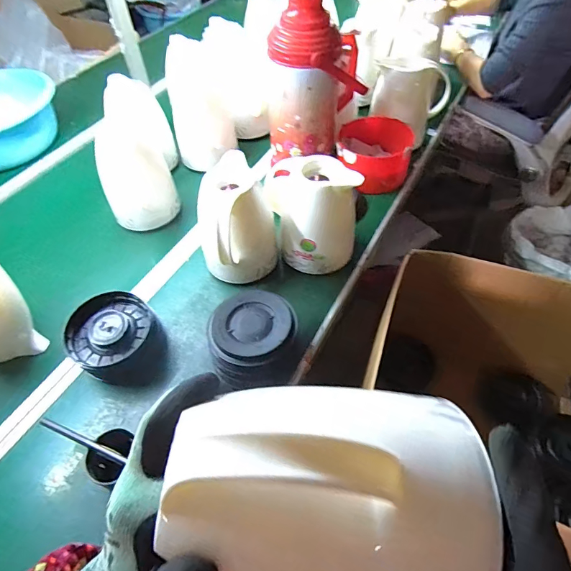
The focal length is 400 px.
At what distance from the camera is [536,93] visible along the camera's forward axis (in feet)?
3.958

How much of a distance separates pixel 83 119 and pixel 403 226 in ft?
3.127

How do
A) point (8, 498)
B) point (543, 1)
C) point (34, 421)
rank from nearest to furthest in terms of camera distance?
1. point (8, 498)
2. point (34, 421)
3. point (543, 1)

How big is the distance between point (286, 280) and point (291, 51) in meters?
0.442

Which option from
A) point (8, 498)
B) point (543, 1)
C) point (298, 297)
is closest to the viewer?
point (8, 498)

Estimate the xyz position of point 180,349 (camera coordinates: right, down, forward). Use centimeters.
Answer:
(-17.4, 10.7, 67.0)

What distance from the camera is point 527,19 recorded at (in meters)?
1.096

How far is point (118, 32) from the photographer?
104.8 cm

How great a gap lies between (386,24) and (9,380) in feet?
4.240

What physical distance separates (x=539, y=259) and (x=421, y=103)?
0.619m

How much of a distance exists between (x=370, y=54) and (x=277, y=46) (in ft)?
1.324

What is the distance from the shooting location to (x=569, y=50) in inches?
45.33

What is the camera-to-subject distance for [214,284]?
0.754 metres

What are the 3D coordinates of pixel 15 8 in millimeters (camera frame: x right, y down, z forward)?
(-770, -791, 1148)

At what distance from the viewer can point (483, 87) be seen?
1170 millimetres

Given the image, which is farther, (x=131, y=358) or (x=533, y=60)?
(x=533, y=60)

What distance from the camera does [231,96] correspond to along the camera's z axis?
40.12 inches

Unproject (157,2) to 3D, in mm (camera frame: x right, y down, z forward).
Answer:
(-661, -1457, 2073)

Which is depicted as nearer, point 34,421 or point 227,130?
point 34,421

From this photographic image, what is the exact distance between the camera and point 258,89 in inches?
42.35

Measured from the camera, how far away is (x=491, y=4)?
4.768ft

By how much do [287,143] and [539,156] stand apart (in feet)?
2.718
